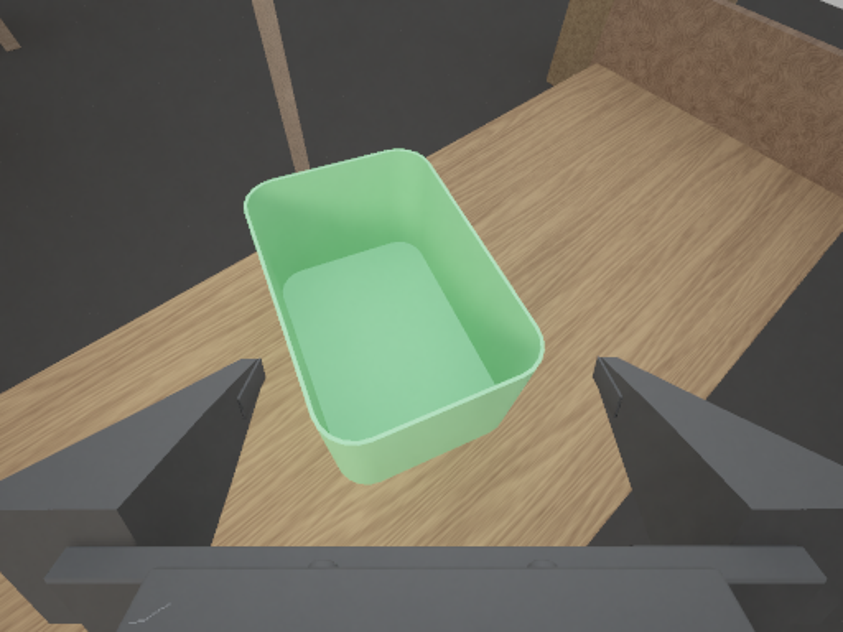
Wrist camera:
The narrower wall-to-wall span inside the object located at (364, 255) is 18.9 cm.
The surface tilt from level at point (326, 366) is 0°.
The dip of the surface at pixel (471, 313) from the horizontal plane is 90°.
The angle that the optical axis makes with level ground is 59°.
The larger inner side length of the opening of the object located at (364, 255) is 28.2 cm.
